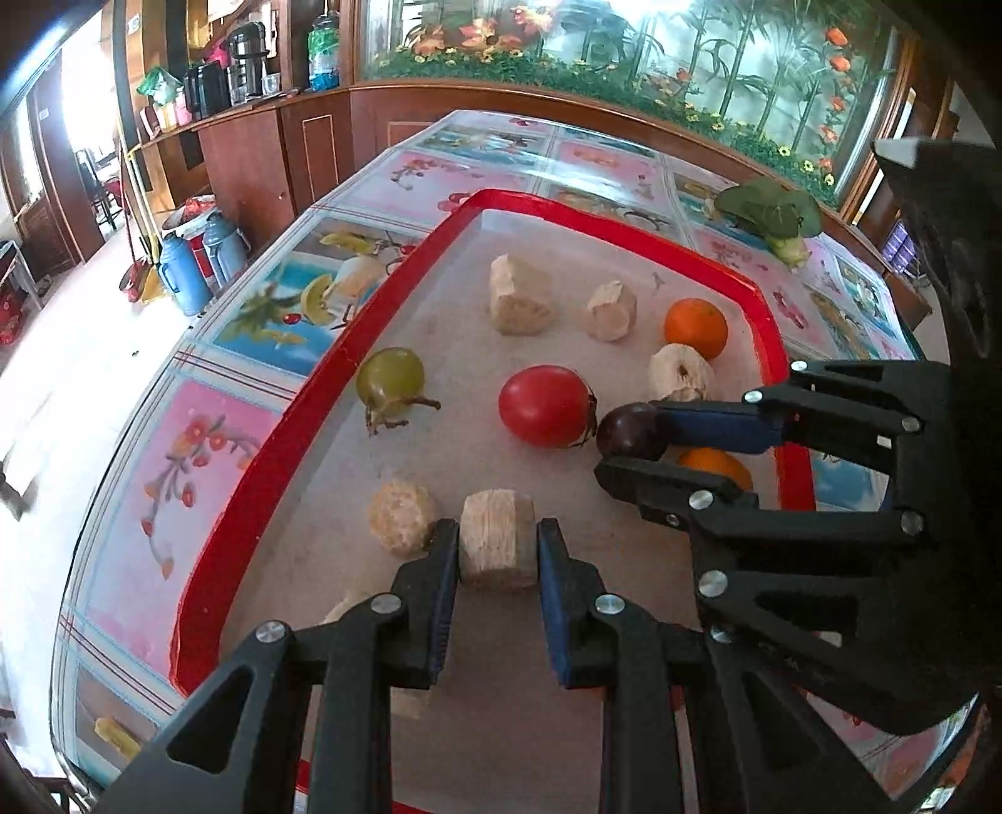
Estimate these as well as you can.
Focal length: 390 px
> With the camera at the origin and axes x right, y down, z forward, what are the coordinates of the green leafy vegetable in cm?
(29.6, -23.7, 28.3)
> I need the 3D location of the green grape in the camera's coordinate frame (x right, y down, z forward). What is it in cm?
(-3.8, -1.9, 13.5)
> What is the camera-relative position of the pale cut fruit chunk, in cm, with the axes x right, y down, z forward?
(0.1, 3.3, 10.4)
